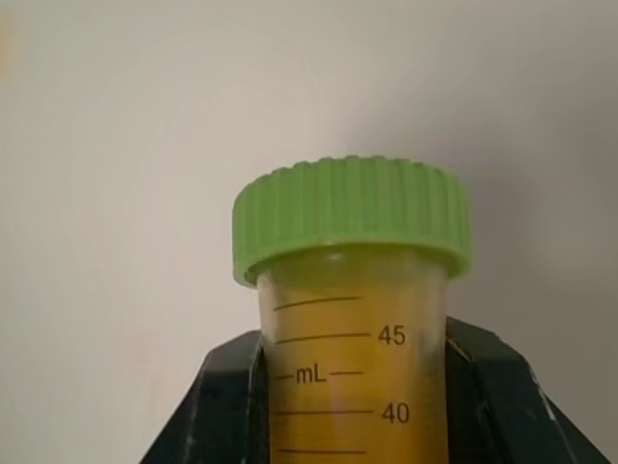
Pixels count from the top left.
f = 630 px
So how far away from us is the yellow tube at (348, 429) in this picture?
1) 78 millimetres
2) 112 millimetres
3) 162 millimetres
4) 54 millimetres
1)
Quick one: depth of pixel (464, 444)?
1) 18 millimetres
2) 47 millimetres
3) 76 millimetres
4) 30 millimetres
3)
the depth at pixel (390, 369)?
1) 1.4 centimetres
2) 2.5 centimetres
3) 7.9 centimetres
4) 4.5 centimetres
3)
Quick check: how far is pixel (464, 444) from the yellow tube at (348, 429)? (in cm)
1.4 centimetres
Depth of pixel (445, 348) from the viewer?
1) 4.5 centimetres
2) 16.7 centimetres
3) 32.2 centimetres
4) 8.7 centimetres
4)
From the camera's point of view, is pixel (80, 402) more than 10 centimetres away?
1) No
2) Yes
2)
